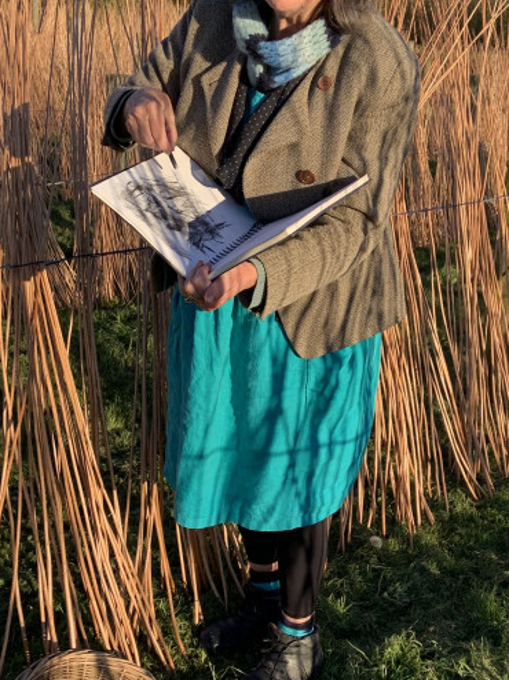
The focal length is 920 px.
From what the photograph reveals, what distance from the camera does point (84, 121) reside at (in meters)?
1.84

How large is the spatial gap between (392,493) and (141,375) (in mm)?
1017

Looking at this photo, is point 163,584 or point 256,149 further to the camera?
point 163,584

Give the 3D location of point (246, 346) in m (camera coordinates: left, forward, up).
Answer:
(0.01, 1.58, -0.01)

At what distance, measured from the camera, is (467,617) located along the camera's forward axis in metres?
2.12

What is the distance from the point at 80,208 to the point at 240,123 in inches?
16.8

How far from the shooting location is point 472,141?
258cm

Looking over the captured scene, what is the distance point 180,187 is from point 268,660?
97 centimetres

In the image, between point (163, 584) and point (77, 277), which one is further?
point (163, 584)

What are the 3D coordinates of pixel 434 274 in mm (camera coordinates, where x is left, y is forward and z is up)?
(-494, 2523, 178)

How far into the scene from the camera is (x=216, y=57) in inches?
60.5

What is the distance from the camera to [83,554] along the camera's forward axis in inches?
71.9

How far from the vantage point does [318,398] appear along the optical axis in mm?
1620

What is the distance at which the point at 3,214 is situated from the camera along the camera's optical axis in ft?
5.55

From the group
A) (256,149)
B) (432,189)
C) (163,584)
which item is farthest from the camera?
(432,189)

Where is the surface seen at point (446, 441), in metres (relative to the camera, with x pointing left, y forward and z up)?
(-0.62, 2.93, -0.33)

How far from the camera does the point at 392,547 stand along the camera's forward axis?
8.04 feet

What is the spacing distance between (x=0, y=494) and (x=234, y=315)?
1.99 feet

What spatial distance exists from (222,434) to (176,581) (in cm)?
77

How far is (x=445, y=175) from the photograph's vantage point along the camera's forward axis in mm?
2639

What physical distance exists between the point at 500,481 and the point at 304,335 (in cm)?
151

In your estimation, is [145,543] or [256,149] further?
[145,543]

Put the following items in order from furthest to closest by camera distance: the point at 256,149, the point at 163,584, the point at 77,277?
the point at 163,584 → the point at 77,277 → the point at 256,149
